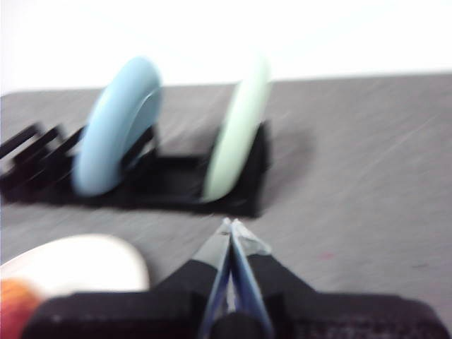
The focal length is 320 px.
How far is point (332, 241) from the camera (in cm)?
35.7
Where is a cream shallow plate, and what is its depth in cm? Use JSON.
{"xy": [78, 263], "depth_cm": 36.0}
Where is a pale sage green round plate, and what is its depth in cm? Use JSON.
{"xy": [236, 130], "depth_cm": 31.2}
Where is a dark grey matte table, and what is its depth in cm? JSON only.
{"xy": [353, 156], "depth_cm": 48.2}
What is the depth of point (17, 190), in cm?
47.6
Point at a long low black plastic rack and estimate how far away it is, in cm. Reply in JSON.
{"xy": [170, 182], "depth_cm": 48.3}
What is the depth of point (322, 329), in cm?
5.3
